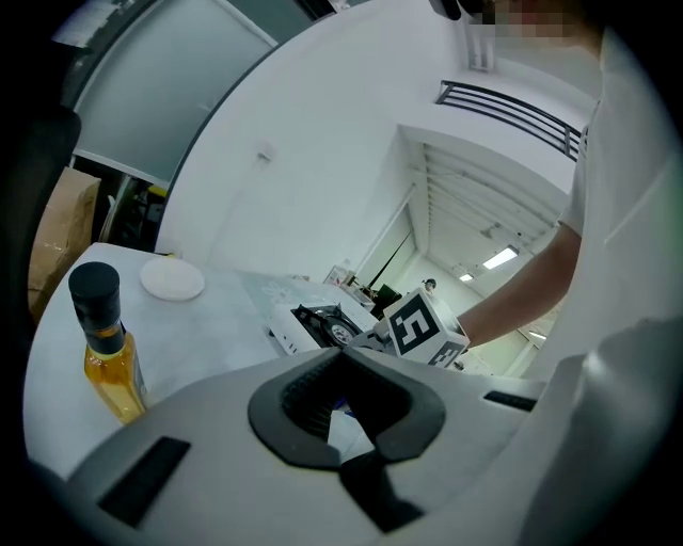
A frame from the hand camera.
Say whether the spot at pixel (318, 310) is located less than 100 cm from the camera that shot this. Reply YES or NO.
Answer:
YES.
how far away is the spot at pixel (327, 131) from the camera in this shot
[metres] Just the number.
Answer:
0.932
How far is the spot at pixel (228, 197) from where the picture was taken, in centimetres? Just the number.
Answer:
78.9
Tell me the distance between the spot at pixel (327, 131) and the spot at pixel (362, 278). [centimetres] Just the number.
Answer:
277.7
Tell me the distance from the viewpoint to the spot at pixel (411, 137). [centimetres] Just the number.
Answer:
134.3
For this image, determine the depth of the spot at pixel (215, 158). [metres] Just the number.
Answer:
0.610
